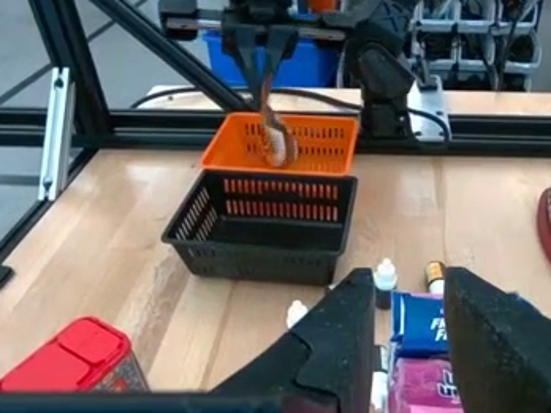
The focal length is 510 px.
the spot at (420,204) depth estimate - 53.8 centimeters
distance camera to the spot at (228,5) - 47.8 centimeters
depth of the spot at (252,227) - 53.0 centimeters
range delta the spot at (182,125) minus the spot at (380,179) - 11.5 centimeters
